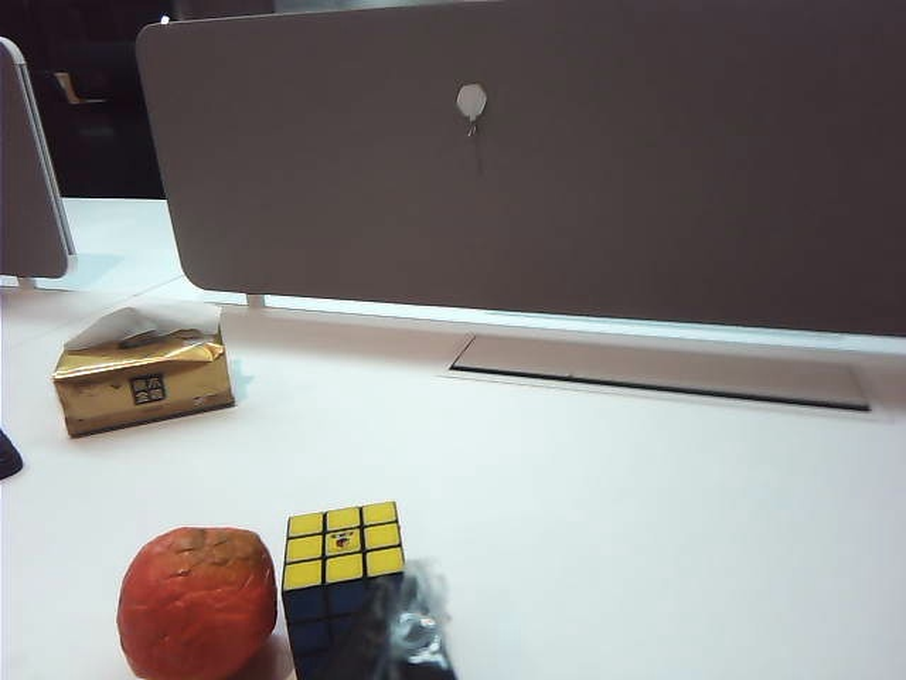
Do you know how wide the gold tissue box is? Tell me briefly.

Roughly 76 mm.

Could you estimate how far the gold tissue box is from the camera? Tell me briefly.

551 mm, roughly.

